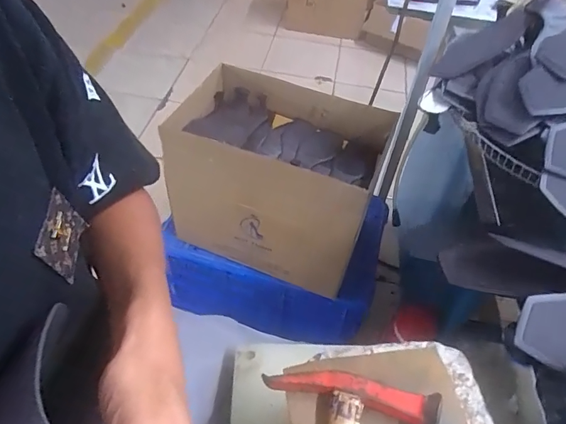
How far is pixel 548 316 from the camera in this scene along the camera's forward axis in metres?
0.409

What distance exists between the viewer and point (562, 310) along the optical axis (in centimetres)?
41.1

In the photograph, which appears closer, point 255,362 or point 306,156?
point 255,362

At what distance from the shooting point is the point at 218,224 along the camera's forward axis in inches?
39.46

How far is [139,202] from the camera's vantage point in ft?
1.312

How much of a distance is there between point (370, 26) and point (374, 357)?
2398 mm

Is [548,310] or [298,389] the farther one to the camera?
[548,310]

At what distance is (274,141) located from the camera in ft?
3.230

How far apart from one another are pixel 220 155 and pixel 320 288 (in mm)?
415

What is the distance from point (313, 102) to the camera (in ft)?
3.259

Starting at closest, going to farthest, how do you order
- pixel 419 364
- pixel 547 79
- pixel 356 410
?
pixel 356 410 < pixel 419 364 < pixel 547 79

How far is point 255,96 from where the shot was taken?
3.364ft

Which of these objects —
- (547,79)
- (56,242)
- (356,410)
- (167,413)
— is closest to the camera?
(167,413)

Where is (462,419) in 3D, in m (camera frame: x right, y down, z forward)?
(0.155, 0.180, 0.369)

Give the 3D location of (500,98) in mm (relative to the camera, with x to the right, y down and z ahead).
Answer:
(283, -148, 554)

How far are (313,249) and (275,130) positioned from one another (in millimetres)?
298

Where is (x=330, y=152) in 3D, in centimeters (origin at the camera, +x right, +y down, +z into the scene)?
(10.9, -13.8, 98.7)

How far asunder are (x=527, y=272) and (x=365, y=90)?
76.60 inches

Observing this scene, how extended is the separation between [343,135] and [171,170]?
409 millimetres

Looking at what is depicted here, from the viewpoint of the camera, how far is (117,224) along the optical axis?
1.185ft

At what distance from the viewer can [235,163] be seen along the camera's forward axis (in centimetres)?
85.2

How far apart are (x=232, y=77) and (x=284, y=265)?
0.476 meters

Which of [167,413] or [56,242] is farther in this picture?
[56,242]
